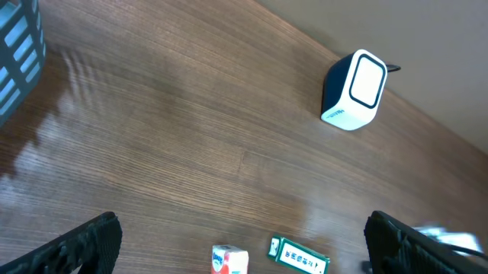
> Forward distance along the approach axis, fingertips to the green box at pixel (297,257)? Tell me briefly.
Estimated 6.4 in.
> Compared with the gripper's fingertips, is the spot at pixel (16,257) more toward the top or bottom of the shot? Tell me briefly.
The spot at pixel (16,257) is nearer the bottom of the shot than the gripper's fingertips.
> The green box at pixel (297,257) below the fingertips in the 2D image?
Yes.
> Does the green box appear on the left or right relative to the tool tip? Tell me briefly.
Confirmed: right.
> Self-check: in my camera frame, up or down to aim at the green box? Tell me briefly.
Down.
